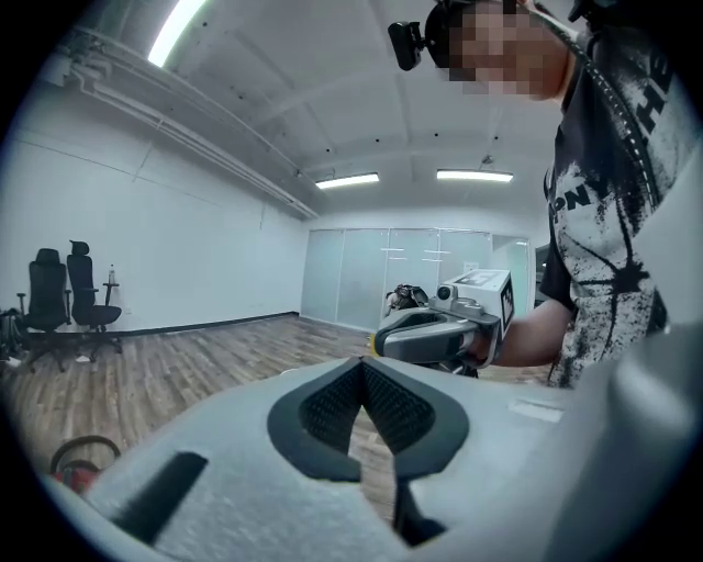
[request] Out of the spot at 380,141 and the spot at 332,322, which one is the farther away? Tell me briefly.
[reply] Looks like the spot at 332,322.
[request] Estimate how far from the lens the spot at 422,149 is. Answer in a sentence.
[reply] It's about 244 centimetres away.
[request] The spot at 326,183 to the spot at 332,322, how far? Tell me briefly.
[reply] Around 311 centimetres.
[request] Checking: how far is the spot at 232,234 from my camera right now? Tell me briefly.
[reply] 267 centimetres from the camera.
[request] The spot at 358,328 from the spot at 380,141, distance? Answer in a sentence.
[reply] It's about 400 centimetres.
[request] What depth would a depth sensor at the camera report for the spot at 358,328? Tell me briefly.
[reply] 380 centimetres.
[request] Estimate the distance from the camera to the spot at 326,183. Tell me briefly.
[reply] Looks like 284 centimetres.
